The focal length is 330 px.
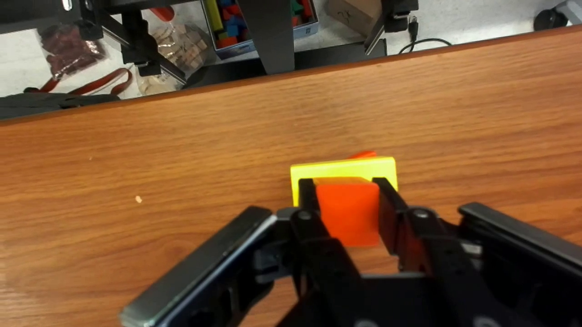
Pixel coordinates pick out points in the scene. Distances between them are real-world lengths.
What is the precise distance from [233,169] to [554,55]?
25.6cm

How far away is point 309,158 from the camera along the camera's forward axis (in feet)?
0.84

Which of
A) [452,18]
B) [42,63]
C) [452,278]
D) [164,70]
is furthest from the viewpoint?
[452,18]

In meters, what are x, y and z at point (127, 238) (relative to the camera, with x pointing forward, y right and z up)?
(0.260, -0.128, -0.058)

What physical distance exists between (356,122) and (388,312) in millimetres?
187

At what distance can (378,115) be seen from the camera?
0.25 m

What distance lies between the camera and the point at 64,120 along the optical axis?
0.26 m

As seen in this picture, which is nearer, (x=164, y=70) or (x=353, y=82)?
(x=353, y=82)

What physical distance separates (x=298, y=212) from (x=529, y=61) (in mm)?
231

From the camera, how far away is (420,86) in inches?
9.90

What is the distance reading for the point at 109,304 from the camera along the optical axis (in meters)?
0.26

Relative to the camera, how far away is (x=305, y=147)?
0.26 metres

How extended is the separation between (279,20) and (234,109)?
1.309 feet

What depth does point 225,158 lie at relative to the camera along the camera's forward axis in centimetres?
25.8

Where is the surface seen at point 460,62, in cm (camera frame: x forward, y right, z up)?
(25.0, 12.6, 7.7)

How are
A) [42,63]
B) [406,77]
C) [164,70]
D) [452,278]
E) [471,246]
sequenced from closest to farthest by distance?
[452,278] → [471,246] → [406,77] → [164,70] → [42,63]

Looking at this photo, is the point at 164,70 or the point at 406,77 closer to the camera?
the point at 406,77

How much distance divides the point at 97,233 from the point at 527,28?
1302mm

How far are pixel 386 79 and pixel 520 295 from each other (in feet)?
0.59

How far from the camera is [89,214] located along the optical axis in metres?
0.26

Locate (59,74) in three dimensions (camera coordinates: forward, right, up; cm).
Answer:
(95.4, -66.4, 25.9)

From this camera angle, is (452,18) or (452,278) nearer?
(452,278)

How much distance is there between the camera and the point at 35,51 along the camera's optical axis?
3.184 ft
